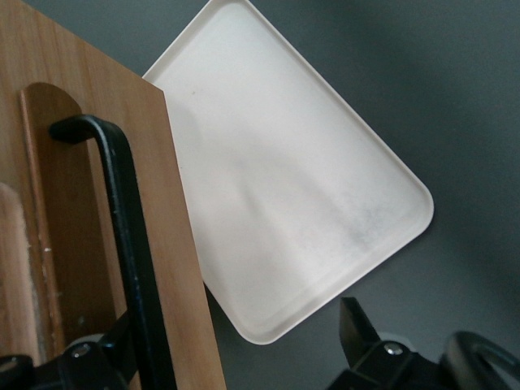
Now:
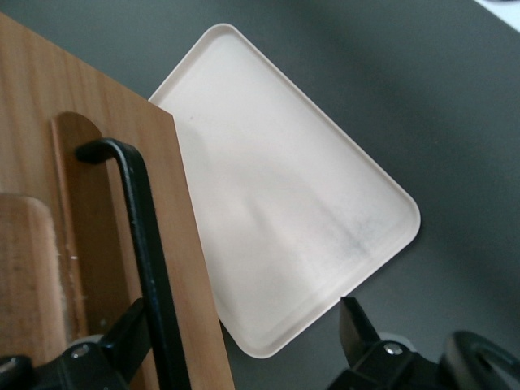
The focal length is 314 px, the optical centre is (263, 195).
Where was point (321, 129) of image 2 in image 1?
[332, 110]
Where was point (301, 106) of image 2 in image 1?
[311, 84]
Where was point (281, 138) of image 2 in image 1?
[289, 118]
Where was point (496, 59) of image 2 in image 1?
out of view
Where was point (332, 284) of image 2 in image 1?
[337, 273]
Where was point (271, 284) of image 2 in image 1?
[273, 271]
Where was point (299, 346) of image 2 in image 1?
[299, 335]
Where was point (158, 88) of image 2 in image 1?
[157, 59]
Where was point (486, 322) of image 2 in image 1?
[494, 318]
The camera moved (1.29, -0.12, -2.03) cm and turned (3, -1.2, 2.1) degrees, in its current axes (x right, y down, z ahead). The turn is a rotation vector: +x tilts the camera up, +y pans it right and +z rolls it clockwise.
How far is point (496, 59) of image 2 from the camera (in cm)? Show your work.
In image 1: out of view, so can't triangulate
Estimated depth ≈ 32.6 cm
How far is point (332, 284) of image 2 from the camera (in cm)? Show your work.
In image 1: (337, 273)
Lens distortion: small
With the camera's turn undone = (337, 273) rotated by (-3, 1.2, -2.1) degrees = (348, 288)
Disparity in x = 348 − 332 = 16 px
Pixels from centre = 348 − 263 = 85 px
Depth = (focal length × move right − pixels from centre × move ahead) ÷ disparity = (314 × 1.29 − 85 × (-2.03)) ÷ 16 = (405.06 − (-172.55)) ÷ 16 = 577.61 ÷ 16 = 36.1 cm
